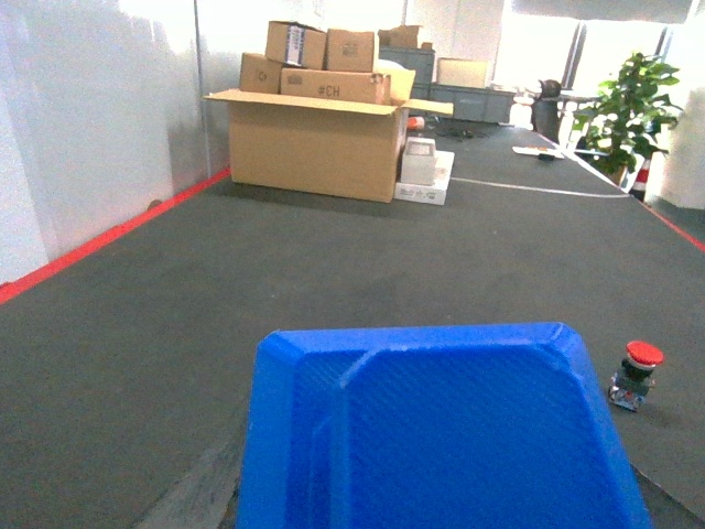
(1) Is the surface at (84, 295) at a shallower depth than the surface at (318, 243)?
Solution: yes
(2) how far away is the surface at (335, 32) from the camera in this shot
[millimetres]
Solution: 1086mm
(3) Check whether the distance from the camera to the surface at (74, 429) exceeds 210mm.
Solution: yes
(4) The surface at (219, 261) is how far from the camera, in millimetres?
Solution: 828mm
(5) distance camera the surface at (347, 255)
[millimetres]
Solution: 891mm
